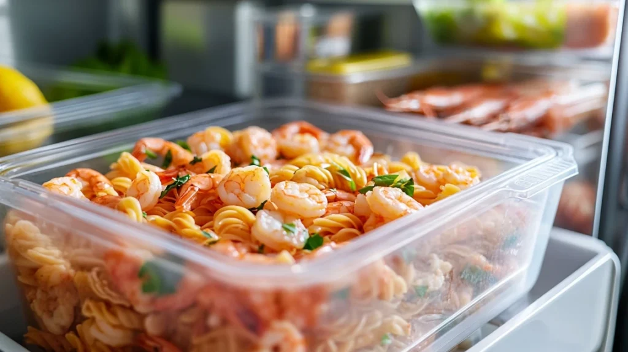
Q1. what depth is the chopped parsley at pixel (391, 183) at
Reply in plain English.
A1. The z-distance from the camera to the chopped parsley at pixel (391, 183) is 51.3 cm.

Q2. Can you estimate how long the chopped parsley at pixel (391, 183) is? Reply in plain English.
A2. The overall length of the chopped parsley at pixel (391, 183) works out to 2.8 cm.

